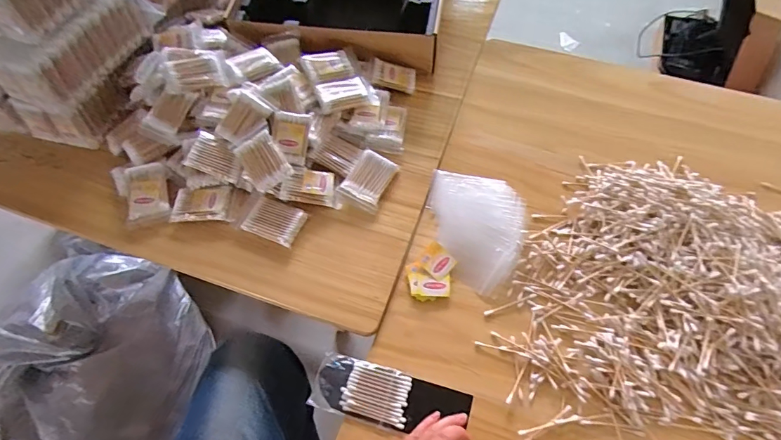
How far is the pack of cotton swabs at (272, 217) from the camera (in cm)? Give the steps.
Edge pixels: (243, 206), (300, 229)
Actual size ≈ 8.7 cm
Size in pixels = √((300 − 243)² + (229 − 206)²) = 61 px
Focal length ≈ 430 px
Depth = focal length × actual size / size in pixels = 430 × 8.7 / 61 = 61.3 cm
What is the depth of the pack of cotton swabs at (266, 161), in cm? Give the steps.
Edge pixels: (246, 140), (277, 185)
Actual size ≈ 7.7 cm
Size in pixels = √((277 − 246)² + (185 − 140)²) = 55 px
Depth = focal length × actual size / size in pixels = 430 × 7.7 / 55 = 60.2 cm
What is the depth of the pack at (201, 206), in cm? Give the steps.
Edge pixels: (173, 205), (230, 203)
Actual size ≈ 8.3 cm
Size in pixels = √((230 − 173)² + (205 − 203)²) = 57 px
Depth = focal length × actual size / size in pixels = 430 × 8.3 / 57 = 62.6 cm
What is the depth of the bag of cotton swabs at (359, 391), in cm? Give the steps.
Edge pixels: (315, 377), (407, 402)
Actual size ≈ 11.3 cm
Size in pixels = √((407 − 315)² + (402 − 377)²) = 95 px
Depth = focal length × actual size / size in pixels = 430 × 11.3 / 95 = 51.1 cm
